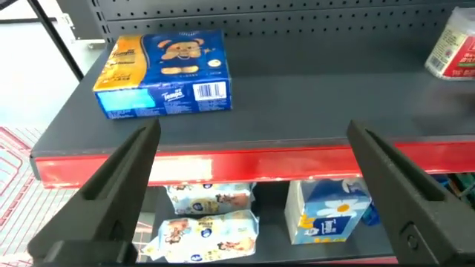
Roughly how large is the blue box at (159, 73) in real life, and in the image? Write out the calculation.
Actual size ≈ 15.7 cm
Endpoints: (98, 78), (227, 68)
Size in pixels = sqrt((227 - 98)^2 + (78 - 68)^2) = 129 px
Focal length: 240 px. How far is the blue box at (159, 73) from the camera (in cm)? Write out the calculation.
Distance = focal length * actual size / size in pixels = 240 * 15.7 / 129 = 29.2 cm
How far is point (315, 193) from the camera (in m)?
0.471
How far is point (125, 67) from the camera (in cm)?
30.3
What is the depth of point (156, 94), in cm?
28.6
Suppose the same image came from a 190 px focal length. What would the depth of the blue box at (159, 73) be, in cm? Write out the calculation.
Distance = focal length * actual size / size in pixels = 190 * 15.7 / 129 = 23.1 cm
